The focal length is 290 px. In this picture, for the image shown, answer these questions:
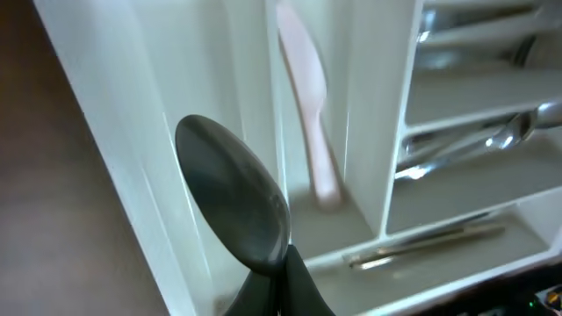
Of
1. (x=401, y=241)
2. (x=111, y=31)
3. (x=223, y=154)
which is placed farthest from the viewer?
(x=401, y=241)

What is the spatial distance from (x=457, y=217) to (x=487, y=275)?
124 millimetres

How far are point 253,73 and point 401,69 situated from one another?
0.09 m

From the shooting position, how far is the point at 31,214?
0.19 metres

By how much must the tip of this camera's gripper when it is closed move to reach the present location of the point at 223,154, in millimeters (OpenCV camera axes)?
(-15, -35, -18)

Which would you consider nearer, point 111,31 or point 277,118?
point 111,31

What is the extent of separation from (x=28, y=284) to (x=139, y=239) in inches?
5.00

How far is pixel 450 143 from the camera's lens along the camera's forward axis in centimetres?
26.9

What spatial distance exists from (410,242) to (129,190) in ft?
0.96

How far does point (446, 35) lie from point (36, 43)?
0.878 feet

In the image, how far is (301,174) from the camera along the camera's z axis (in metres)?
0.24

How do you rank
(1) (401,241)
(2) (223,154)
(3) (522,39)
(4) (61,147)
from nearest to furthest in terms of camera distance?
1. (2) (223,154)
2. (4) (61,147)
3. (3) (522,39)
4. (1) (401,241)

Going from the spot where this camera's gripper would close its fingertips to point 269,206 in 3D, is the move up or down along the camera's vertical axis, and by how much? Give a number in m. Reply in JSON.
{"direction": "up", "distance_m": 0.020}

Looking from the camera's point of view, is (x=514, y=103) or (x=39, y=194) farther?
(x=514, y=103)

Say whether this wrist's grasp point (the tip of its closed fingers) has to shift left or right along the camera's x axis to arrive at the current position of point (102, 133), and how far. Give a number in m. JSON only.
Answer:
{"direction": "left", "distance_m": 0.087}

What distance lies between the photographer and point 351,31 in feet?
0.61

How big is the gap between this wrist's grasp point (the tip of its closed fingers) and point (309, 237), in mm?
149

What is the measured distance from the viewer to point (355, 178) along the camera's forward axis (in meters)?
0.24

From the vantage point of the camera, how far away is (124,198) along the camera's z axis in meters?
0.16

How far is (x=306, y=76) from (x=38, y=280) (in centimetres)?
25.5

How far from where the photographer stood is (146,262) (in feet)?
0.79

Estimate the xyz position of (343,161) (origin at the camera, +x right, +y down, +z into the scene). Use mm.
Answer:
(52, 3, 241)

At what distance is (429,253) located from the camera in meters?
0.33

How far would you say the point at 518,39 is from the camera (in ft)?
0.77

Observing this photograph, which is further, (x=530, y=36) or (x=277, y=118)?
(x=530, y=36)

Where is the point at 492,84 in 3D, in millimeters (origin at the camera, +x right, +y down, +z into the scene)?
(166, -58, 223)

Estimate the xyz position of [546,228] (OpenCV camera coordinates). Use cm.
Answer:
(31.1, 8.2, 33.2)
